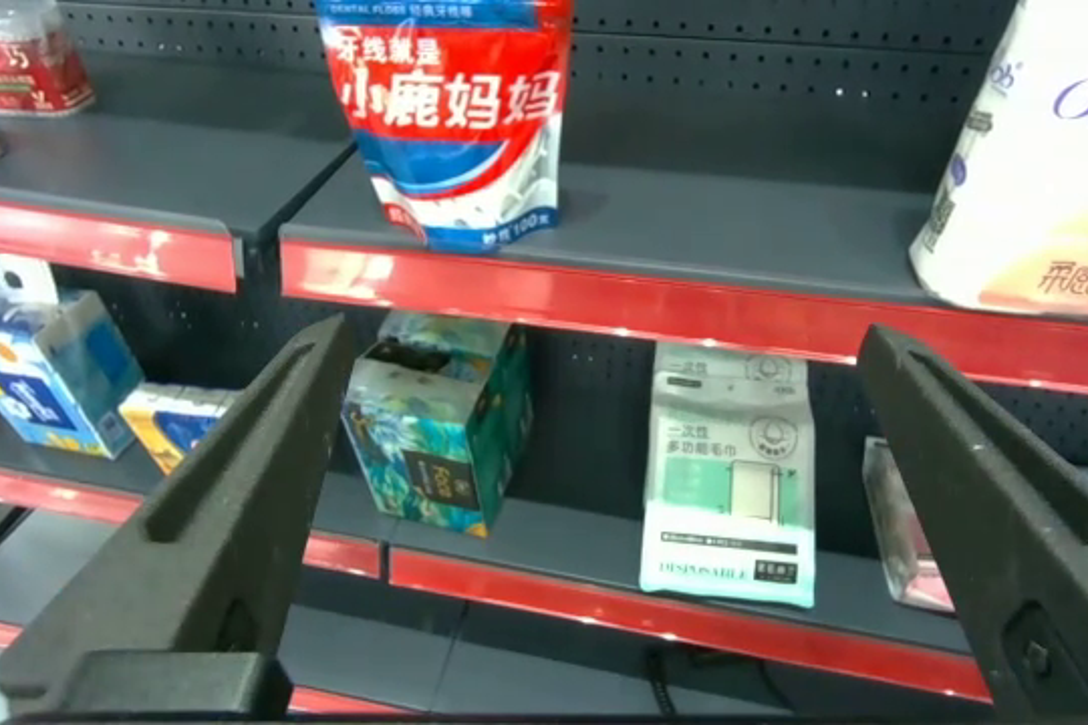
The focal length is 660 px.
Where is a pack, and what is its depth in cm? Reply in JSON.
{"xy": [448, 69], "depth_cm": 35.8}
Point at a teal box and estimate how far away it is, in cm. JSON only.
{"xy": [45, 355], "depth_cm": 63.1}
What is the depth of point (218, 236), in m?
0.424
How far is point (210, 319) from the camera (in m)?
0.818
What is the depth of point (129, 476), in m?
0.698
